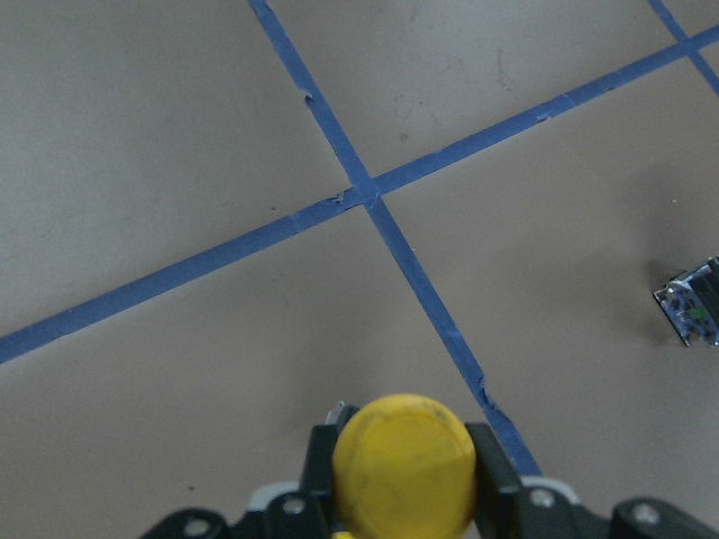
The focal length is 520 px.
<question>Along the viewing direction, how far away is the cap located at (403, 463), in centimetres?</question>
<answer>Close to 13.2 centimetres.</answer>
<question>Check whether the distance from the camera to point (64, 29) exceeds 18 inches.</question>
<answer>nope</answer>
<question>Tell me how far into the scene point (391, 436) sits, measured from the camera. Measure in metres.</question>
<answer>I'd estimate 0.134 metres.</answer>
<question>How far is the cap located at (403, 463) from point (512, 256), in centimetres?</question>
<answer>Looks like 15.5 centimetres.</answer>
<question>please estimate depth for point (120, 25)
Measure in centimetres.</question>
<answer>About 26.1 centimetres from the camera.</answer>
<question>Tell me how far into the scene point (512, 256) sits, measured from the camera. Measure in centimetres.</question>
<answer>Approximately 26.1 centimetres.</answer>
